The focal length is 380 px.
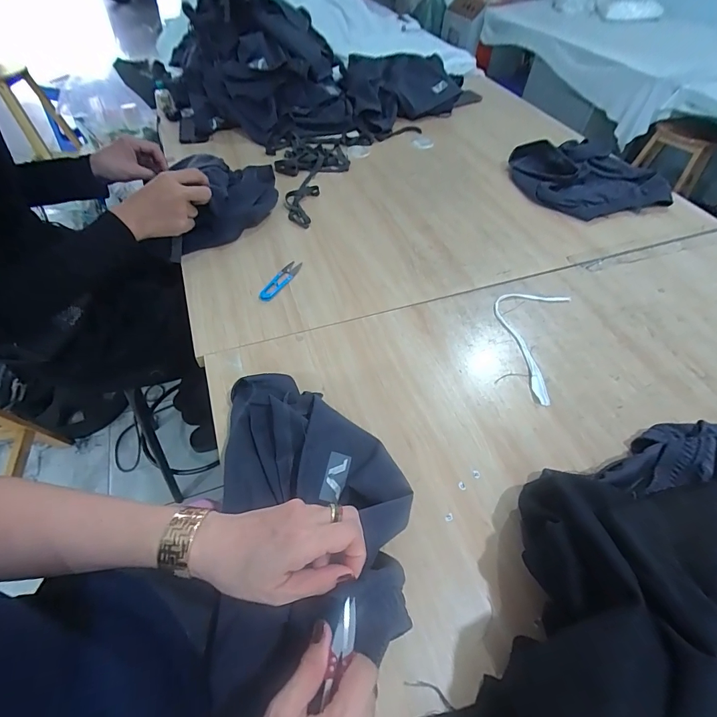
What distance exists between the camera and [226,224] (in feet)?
2.46

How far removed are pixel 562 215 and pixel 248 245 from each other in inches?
27.79

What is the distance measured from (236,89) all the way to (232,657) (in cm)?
122.7

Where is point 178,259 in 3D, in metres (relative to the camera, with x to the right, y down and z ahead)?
(-0.330, -0.182, 0.701)

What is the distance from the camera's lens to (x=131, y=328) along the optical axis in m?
0.82

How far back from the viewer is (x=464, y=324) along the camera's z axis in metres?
0.66

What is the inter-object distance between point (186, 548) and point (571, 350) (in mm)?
620

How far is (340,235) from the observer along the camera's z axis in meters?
0.81

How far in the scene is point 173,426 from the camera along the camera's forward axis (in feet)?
4.45

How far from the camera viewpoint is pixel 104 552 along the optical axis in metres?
0.29

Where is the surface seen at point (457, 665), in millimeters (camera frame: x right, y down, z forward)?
(97, 303, 377)

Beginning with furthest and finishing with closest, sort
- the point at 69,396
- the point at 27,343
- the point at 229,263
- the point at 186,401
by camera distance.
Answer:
the point at 69,396 > the point at 186,401 > the point at 229,263 > the point at 27,343

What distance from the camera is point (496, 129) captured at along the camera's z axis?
1.07 m

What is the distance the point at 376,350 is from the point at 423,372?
8.1 cm

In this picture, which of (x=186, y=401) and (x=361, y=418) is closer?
(x=361, y=418)

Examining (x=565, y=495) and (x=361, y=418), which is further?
(x=361, y=418)

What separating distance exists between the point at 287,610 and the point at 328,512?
0.347 feet

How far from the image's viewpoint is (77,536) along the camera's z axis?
0.947 feet

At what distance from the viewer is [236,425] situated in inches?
20.06

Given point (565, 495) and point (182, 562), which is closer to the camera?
point (182, 562)

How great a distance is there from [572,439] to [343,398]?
0.33 m

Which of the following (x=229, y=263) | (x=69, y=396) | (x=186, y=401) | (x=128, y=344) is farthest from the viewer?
(x=69, y=396)

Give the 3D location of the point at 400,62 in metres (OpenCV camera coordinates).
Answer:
(0.130, -0.919, 1.185)
